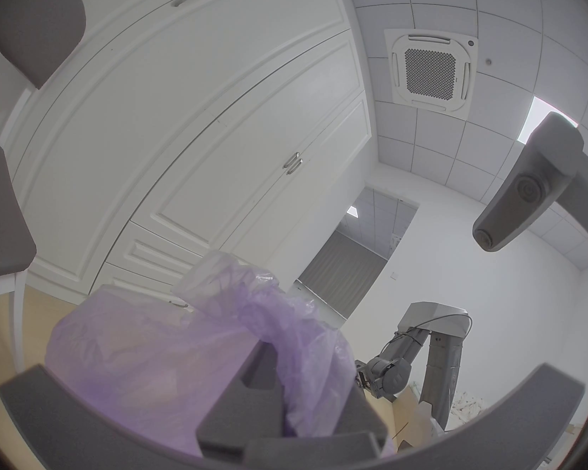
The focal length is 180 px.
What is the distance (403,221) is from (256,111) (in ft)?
13.716

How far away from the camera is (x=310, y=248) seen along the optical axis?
266.4cm

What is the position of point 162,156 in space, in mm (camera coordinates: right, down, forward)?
(-403, -234, 456)

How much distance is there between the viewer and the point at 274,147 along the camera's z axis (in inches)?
28.91

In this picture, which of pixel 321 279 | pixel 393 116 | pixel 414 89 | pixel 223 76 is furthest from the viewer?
pixel 321 279

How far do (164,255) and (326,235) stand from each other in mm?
2380

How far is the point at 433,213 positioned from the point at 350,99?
2164 millimetres

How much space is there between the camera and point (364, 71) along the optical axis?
1467 mm

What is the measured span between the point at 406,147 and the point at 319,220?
1661 mm

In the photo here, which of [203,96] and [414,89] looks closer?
[203,96]

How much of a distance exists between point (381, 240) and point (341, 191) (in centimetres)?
382.3

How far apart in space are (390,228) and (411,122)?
123.59 inches

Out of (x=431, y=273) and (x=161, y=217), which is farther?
(x=431, y=273)

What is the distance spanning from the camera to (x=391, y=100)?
67.80 inches

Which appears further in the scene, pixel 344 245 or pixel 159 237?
pixel 344 245

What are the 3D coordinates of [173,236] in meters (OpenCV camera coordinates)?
(-0.449, 0.010, 0.614)

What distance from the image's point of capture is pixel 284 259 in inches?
89.66

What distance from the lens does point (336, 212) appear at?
8.635 feet

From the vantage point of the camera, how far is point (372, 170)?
2853 mm

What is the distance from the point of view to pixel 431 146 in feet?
6.153

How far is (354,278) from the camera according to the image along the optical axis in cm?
616.6

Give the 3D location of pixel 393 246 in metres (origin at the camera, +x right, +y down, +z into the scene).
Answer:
(3.011, 0.373, 5.183)

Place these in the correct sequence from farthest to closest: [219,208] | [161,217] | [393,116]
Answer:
1. [393,116]
2. [219,208]
3. [161,217]
